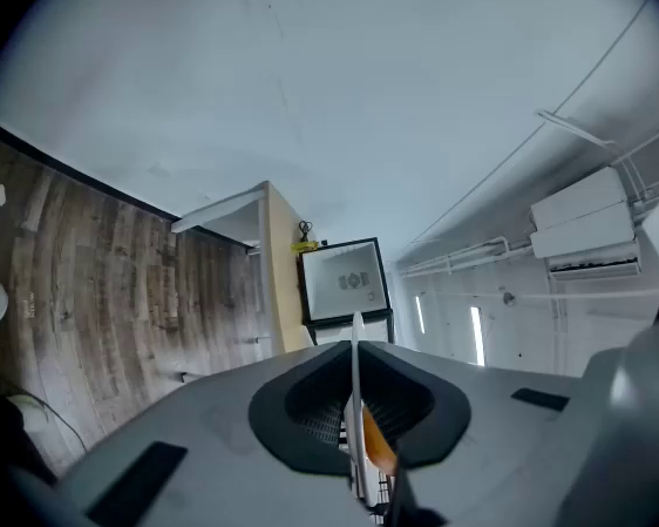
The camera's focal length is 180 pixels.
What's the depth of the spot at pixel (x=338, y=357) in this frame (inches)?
Roughly 3.6 in from the viewpoint.
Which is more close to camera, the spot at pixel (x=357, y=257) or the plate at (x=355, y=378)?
It looks like the plate at (x=355, y=378) is nearer.
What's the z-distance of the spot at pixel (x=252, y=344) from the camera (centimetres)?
Estimated at 152.0 cm.
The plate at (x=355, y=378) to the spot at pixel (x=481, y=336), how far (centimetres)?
~303.6 cm
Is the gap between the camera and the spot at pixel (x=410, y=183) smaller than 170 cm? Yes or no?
Yes.
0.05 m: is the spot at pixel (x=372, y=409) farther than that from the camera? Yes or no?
Yes.
